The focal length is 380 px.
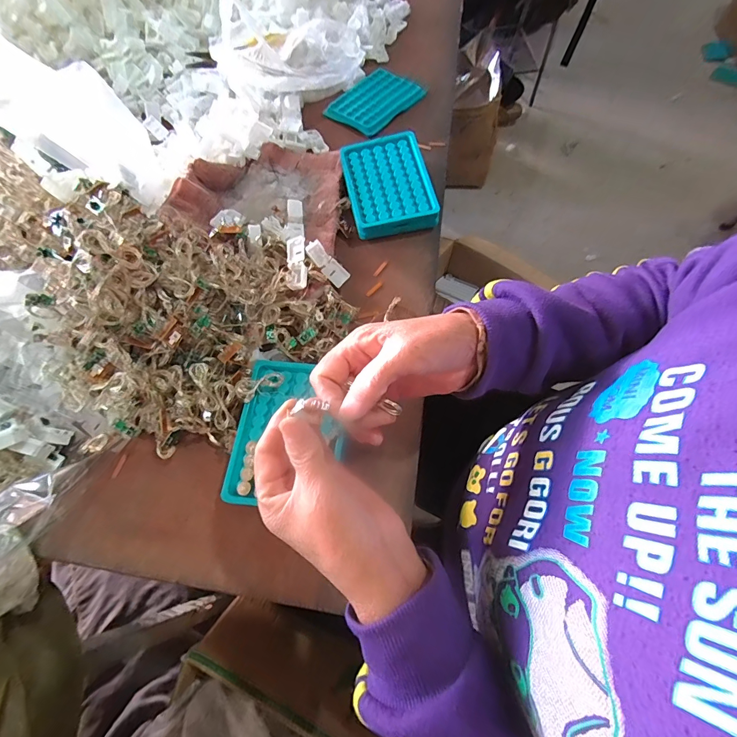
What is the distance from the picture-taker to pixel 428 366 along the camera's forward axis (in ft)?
0.761

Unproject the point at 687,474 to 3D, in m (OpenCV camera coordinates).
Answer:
(0.144, 0.048, 0.170)

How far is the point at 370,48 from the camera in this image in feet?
1.938

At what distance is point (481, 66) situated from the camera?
1.275 meters

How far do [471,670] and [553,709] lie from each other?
4.5 centimetres

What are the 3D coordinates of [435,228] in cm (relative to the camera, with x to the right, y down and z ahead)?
(8.1, -16.8, 45.3)

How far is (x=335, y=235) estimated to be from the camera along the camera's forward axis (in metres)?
0.448

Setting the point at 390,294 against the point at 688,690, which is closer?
the point at 688,690

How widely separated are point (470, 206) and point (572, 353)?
133.5cm

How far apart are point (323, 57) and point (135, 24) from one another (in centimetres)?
32.6

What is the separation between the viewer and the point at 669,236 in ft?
4.575

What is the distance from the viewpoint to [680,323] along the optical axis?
23.4 cm

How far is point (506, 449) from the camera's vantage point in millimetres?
314

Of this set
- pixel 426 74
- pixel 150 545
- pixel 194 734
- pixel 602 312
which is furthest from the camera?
pixel 426 74

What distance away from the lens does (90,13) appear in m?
0.605

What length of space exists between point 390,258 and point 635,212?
1.472m

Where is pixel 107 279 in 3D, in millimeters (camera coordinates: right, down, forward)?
(-211, -72, 306)

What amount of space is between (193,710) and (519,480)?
45.5 centimetres

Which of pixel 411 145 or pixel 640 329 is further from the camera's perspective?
pixel 411 145

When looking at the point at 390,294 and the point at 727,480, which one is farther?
the point at 390,294

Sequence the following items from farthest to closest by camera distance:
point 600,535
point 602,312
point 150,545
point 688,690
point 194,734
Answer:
point 194,734 → point 150,545 → point 602,312 → point 600,535 → point 688,690

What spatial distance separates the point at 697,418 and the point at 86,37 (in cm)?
89.0

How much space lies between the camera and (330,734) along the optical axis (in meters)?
0.452
